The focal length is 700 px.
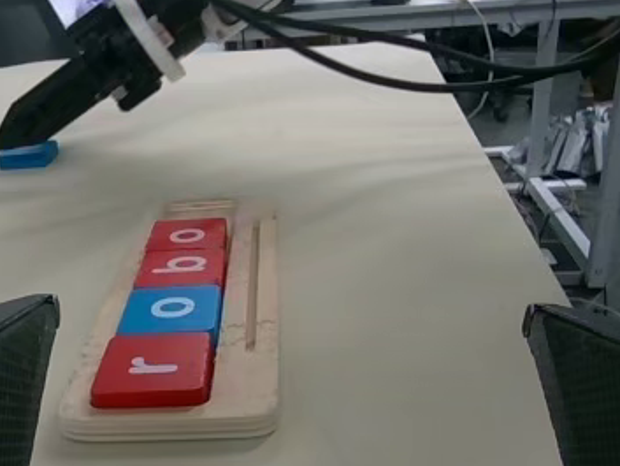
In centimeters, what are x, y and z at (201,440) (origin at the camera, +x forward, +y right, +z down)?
(18.1, -2.9, 5.6)

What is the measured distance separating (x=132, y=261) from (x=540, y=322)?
0.667 feet

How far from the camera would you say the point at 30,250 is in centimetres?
29.7

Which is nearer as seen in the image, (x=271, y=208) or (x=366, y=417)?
(x=366, y=417)

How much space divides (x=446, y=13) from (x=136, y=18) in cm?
110.3

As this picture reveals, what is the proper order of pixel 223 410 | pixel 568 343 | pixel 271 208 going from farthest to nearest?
1. pixel 271 208
2. pixel 223 410
3. pixel 568 343

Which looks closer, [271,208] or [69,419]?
[69,419]

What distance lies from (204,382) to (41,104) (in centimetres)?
27.0

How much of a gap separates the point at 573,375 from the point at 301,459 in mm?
98

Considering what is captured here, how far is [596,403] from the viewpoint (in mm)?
85

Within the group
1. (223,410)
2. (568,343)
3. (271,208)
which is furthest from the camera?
(271,208)

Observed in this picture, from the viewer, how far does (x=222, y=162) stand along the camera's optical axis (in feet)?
1.27

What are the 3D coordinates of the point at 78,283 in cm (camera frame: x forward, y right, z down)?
(26.8, -9.3, 2.0)

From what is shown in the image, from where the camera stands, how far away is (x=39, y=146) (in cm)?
40.4

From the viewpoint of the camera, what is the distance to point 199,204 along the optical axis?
1.057ft

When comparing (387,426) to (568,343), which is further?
(387,426)

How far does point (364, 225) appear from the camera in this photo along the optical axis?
30.8 centimetres

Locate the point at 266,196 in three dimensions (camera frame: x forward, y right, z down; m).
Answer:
(0.342, -0.022, -0.018)

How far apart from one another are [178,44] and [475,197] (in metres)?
0.18

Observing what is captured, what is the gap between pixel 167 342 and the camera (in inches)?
8.03

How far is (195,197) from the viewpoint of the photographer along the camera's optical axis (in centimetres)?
34.4

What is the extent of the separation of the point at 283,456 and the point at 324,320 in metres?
0.07

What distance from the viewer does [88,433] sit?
18.1cm
